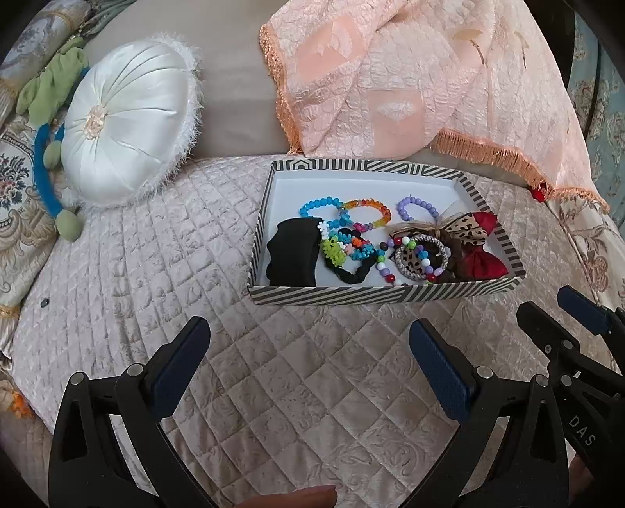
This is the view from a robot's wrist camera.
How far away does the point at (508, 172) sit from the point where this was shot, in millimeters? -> Roughly 401 millimeters from the viewpoint.
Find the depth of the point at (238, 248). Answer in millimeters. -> Its depth is about 291 millimeters.
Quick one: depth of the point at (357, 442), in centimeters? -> It's 14.9 centimeters away.
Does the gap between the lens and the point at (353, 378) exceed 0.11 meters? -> yes
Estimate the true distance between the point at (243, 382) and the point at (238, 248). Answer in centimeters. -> I'd say 16.3 centimeters.
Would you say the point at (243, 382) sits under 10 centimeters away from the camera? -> no
